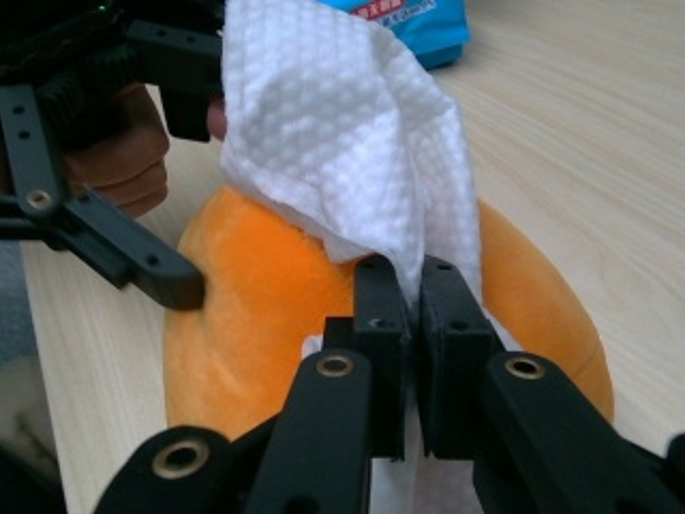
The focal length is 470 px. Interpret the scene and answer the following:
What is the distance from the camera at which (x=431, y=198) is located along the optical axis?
0.115 m

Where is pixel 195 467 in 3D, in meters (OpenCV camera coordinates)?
(-0.017, 0.024, 0.053)

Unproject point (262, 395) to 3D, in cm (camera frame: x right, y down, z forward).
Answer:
(-1.6, 2.8, 9.6)

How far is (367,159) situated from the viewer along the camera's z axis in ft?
0.311

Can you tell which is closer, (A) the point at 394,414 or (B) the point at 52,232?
(A) the point at 394,414

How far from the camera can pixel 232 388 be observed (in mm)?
99

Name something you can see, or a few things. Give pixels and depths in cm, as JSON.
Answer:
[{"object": "white wet wipe", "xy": [341, 138], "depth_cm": 9.7}, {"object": "orange pumpkin", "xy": [255, 298], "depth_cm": 10.1}]

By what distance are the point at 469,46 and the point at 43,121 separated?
325mm

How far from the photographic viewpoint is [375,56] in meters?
0.106

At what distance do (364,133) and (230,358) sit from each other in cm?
5.5

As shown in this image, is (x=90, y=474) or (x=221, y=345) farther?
(x=90, y=474)

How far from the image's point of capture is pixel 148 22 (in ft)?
0.550

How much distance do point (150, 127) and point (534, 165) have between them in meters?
0.203

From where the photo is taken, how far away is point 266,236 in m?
0.108

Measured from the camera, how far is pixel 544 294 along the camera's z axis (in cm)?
11.9

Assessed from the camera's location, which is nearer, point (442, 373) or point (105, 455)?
point (442, 373)

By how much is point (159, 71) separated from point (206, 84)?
1.8cm

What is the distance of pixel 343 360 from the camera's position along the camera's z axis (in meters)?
0.068
